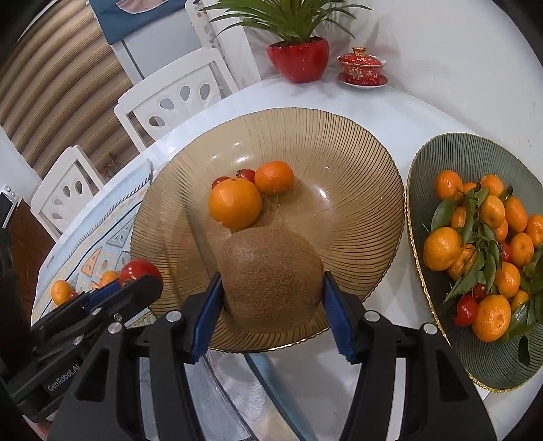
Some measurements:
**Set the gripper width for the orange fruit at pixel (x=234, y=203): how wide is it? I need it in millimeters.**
Something like 58 mm.

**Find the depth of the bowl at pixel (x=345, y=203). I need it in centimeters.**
It's roughly 21.2 cm from the lens.

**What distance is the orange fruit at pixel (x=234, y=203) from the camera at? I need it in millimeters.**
It's about 213 mm away.

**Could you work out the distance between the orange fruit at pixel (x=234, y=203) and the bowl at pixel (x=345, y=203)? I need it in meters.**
It's about 0.117 m.

